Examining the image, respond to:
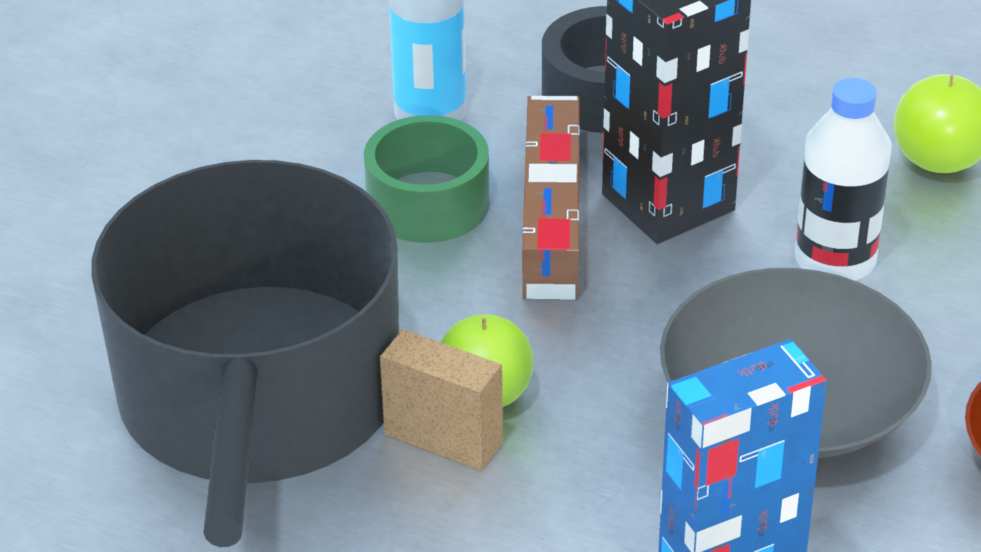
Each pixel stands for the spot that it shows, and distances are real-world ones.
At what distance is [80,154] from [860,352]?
0.621m

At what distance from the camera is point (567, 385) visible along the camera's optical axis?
1.559 meters

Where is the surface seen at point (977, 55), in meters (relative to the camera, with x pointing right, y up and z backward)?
(0.395, 0.179, -1.846)

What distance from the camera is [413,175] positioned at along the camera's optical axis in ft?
5.695

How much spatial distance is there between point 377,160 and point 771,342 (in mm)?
329

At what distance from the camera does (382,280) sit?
1558 mm

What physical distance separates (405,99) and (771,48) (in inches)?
12.33

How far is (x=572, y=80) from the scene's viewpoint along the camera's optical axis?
1.751m

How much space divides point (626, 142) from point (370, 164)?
188mm

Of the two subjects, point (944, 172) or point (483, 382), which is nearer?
point (483, 382)

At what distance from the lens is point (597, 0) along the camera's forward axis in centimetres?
191.2

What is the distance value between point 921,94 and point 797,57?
0.171 metres

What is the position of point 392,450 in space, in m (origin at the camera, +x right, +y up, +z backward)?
(-0.065, -0.116, -1.513)

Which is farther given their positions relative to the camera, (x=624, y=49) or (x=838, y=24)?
(x=838, y=24)

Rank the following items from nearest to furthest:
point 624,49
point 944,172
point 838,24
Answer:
point 624,49, point 944,172, point 838,24

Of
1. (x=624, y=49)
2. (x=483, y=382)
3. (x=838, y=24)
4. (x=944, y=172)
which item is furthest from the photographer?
(x=838, y=24)

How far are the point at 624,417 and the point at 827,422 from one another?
0.135 meters

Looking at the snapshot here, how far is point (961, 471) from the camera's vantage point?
1.493 metres

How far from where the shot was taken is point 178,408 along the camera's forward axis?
145.7cm

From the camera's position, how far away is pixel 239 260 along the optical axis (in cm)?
161.6

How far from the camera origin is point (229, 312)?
161.4 centimetres

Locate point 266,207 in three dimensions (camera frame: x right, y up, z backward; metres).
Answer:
(-0.156, 0.048, -1.587)
